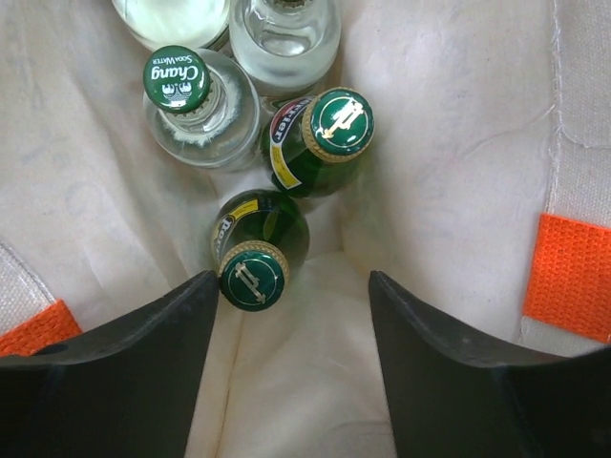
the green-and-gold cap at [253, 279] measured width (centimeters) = 2.7
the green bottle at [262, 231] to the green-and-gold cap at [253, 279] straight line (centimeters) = 5.9
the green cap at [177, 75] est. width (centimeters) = 2.7
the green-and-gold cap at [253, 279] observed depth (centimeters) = 14.7
